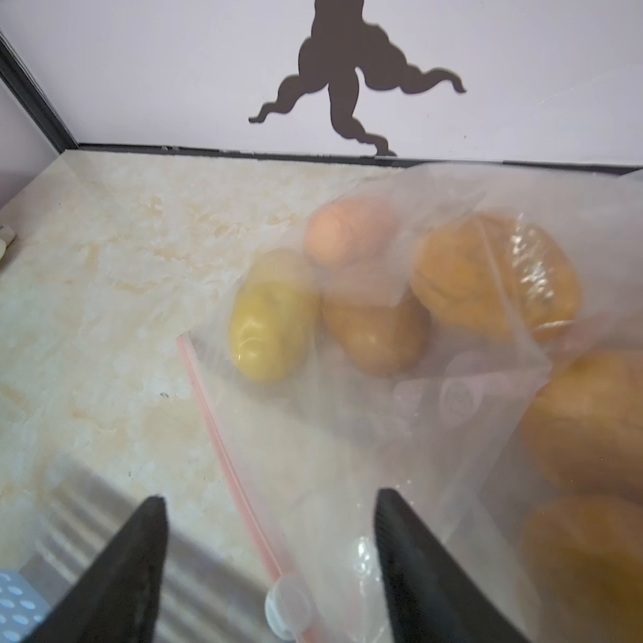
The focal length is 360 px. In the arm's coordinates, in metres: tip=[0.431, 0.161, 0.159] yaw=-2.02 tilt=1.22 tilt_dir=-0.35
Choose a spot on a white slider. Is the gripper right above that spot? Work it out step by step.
White slider: pixel (283, 604)
Spot straight below the gripper: (342, 589)
Offset right in the picture: about -0.030 m
Offset up in the picture: about -0.006 m
Picture right, in the arm's axes = (cos(yaw), sin(yaw)) = (cos(-2.02), sin(-2.02)) = (-0.434, -0.901)
Picture up, in the arm's axes = (-sin(yaw), cos(yaw)) = (0.901, -0.434)
Move = offset right * picture right + offset up * picture up = -0.030 * (-0.434, -0.901) + (-0.006) * (0.901, -0.434) = (0.008, 0.030) m
New position = tip + move = (0.431, 0.161) + (0.008, 0.030) = (0.439, 0.191) m
Length of the move = sqrt(0.008^2 + 0.030^2) = 0.031 m
Lined up (within 0.02 m)? 0.031 >= 0.02, so no
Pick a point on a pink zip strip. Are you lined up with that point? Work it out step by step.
Pink zip strip: pixel (230, 474)
Spot straight below the gripper: (342, 589)
Offset right in the picture: about -0.068 m
Offset up in the picture: about 0.061 m
Picture right, in the arm's axes = (cos(yaw), sin(yaw)) = (cos(-2.02), sin(-2.02)) = (-0.434, -0.901)
Picture up, in the arm's axes = (-sin(yaw), cos(yaw)) = (0.901, -0.434)
Move = offset right * picture right + offset up * picture up = -0.068 * (-0.434, -0.901) + 0.061 * (0.901, -0.434) = (0.084, 0.035) m
New position = tip + move = (0.431, 0.161) + (0.084, 0.035) = (0.515, 0.196) m
Length of the move = sqrt(0.084^2 + 0.035^2) = 0.091 m
Lined up (within 0.02 m)? 0.091 >= 0.02, so no
